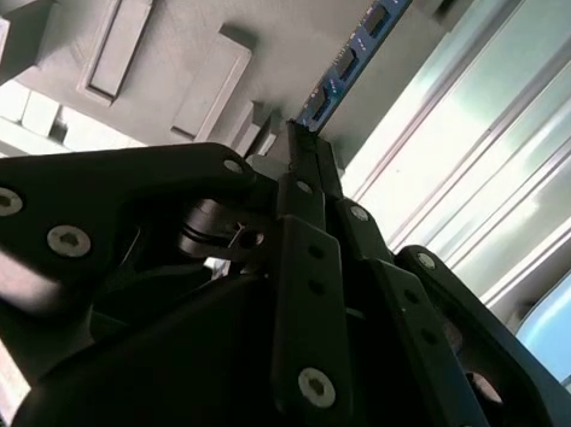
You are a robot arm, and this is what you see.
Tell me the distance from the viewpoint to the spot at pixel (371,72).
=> 22.4 centimetres
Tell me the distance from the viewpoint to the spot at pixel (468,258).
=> 29.6 centimetres
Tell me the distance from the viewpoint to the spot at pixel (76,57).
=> 21.9 centimetres
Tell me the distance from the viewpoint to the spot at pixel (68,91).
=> 22.9 centimetres
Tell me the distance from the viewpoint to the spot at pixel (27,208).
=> 7.2 centimetres
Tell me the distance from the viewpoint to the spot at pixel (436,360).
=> 8.0 centimetres
